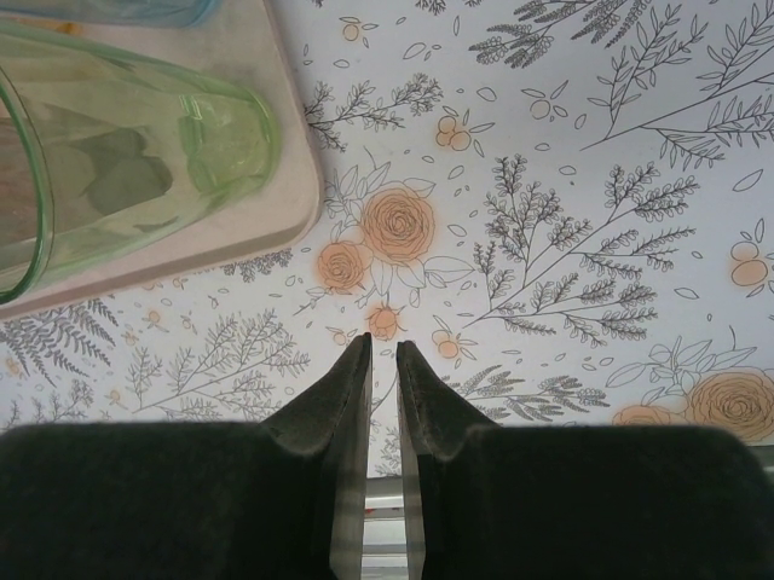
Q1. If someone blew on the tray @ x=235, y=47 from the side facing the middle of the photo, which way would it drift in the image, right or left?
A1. left

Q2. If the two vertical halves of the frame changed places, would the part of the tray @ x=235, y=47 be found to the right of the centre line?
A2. yes

